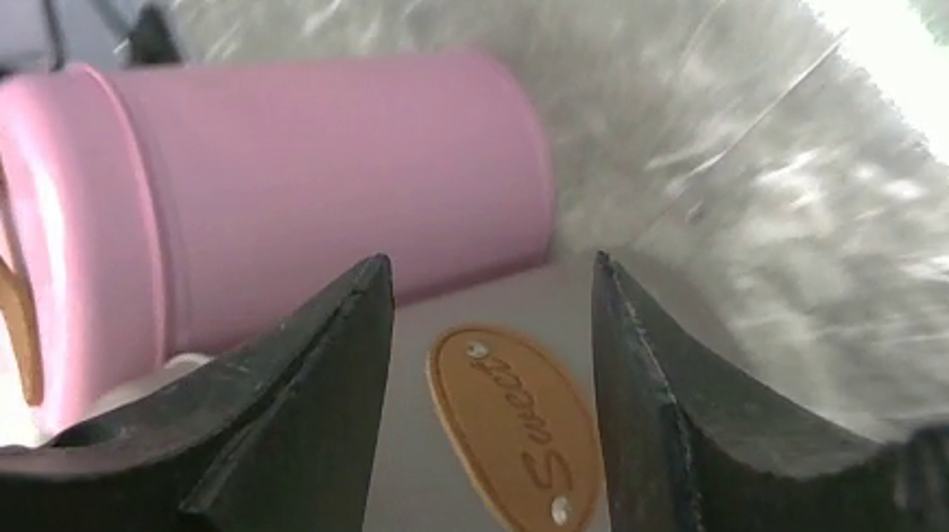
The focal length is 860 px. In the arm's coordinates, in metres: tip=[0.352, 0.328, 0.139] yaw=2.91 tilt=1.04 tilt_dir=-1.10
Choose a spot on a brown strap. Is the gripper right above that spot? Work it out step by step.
Brown strap: at (9, 286)
Spot straight below the gripper: (836, 195)
Error right in the image ≈ -0.151 m
Error up in the image ≈ -0.025 m
Image right, in the arm's axes = (cos(yaw), sin(yaw)) = (cos(2.91), sin(2.91)) = (-0.973, 0.230)
Image up, in the arm's axes = (-sin(yaw), cos(yaw)) = (-0.230, -0.973)
Move = error right × image right + error up × image up = -0.151 × (-0.973, 0.230) + (-0.025) × (-0.230, -0.973) = (0.153, -0.010) m
Goal = tip + move = (0.352, 0.328) + (0.153, -0.010) = (0.505, 0.318) m
Distance to move = √(0.153² + (-0.010)²) = 0.153 m
Lined up (within 0.02 m)? 0.153 ≥ 0.02, so no
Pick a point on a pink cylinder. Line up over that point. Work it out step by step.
Pink cylinder: at (184, 203)
Spot straight below the gripper: (836, 195)
Error right in the image ≈ -0.110 m
Error up in the image ≈ 0.000 m
Image right, in the arm's axes = (cos(yaw), sin(yaw)) = (cos(2.91), sin(2.91)) = (-0.973, 0.230)
Image up, in the arm's axes = (-sin(yaw), cos(yaw)) = (-0.230, -0.973)
Move = error right × image right + error up × image up = -0.110 × (-0.973, 0.230) + 0.000 × (-0.230, -0.973) = (0.107, -0.025) m
Goal = tip + move = (0.352, 0.328) + (0.107, -0.025) = (0.459, 0.303) m
Distance to move = √(0.107² + (-0.025)²) = 0.110 m
Lined up before the move (within 0.02 m)? 0.110 ≥ 0.02, so no
